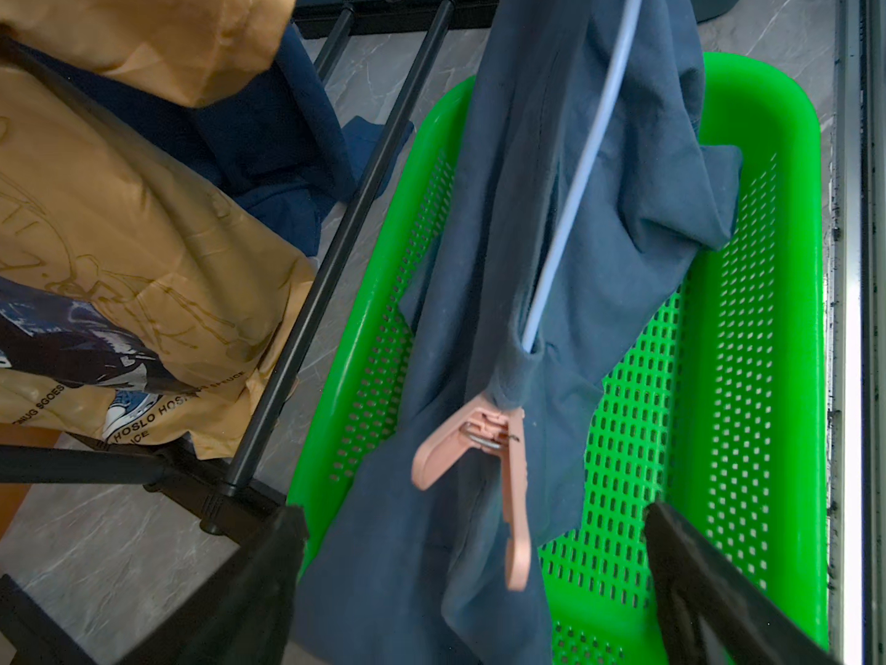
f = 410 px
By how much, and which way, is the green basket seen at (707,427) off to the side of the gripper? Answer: About 14.7 centimeters right, I think.
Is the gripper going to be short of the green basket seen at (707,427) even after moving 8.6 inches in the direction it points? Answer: No
